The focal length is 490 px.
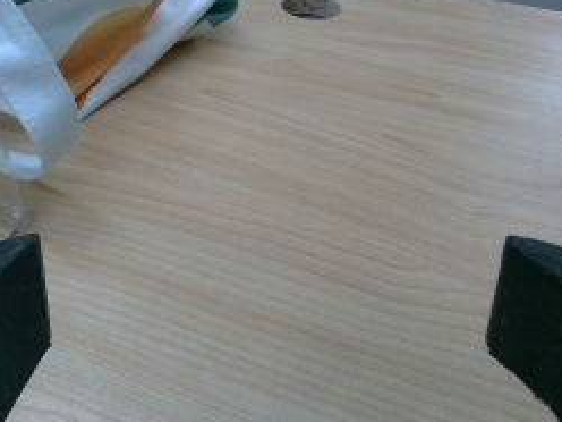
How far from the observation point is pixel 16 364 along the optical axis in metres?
0.076

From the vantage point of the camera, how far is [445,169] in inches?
10.87

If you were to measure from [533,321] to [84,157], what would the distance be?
22.5 cm

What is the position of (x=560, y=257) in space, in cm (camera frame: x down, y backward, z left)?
(0.8, -9.2, -4.8)

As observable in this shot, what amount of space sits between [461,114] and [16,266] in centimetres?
29.1

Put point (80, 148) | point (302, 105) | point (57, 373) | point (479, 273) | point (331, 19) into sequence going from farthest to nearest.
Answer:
point (331, 19)
point (302, 105)
point (80, 148)
point (479, 273)
point (57, 373)

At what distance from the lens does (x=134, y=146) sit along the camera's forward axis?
0.264m

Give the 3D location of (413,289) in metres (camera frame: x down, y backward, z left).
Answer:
(0.033, -0.217, -0.055)

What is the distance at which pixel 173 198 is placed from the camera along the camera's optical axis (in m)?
0.239

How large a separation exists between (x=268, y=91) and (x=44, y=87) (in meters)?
0.159

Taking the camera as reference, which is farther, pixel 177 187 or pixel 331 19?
pixel 331 19

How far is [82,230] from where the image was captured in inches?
8.59

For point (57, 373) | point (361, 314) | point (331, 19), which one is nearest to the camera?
point (57, 373)

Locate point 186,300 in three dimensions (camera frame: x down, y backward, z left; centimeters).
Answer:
(3.7, -19.8, 3.9)

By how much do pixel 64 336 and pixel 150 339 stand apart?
0.109 ft

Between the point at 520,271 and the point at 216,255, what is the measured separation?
0.142 meters

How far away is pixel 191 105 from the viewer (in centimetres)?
29.7

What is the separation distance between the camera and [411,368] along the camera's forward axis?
189 millimetres

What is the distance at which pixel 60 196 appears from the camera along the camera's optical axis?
0.758ft

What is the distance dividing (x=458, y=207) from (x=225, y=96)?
0.491 ft

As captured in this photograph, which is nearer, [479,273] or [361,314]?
[361,314]

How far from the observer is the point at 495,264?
0.232 metres

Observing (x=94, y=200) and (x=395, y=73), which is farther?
(x=395, y=73)
